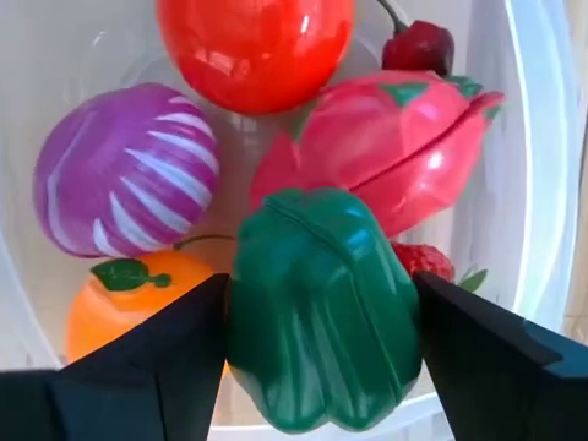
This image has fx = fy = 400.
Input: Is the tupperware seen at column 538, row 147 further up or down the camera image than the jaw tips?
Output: Up
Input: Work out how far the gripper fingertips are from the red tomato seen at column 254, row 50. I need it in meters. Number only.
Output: 0.065
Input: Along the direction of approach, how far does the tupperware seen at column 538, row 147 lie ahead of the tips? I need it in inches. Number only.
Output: 2.0
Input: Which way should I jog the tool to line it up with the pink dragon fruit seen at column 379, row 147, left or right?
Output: right
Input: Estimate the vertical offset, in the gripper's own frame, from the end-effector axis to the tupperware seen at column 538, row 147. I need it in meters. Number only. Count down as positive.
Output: -0.030
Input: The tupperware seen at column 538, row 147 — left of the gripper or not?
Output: No
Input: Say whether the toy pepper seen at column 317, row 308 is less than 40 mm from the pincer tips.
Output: Yes
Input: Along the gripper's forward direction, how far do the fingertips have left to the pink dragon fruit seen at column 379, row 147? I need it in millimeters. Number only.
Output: 12
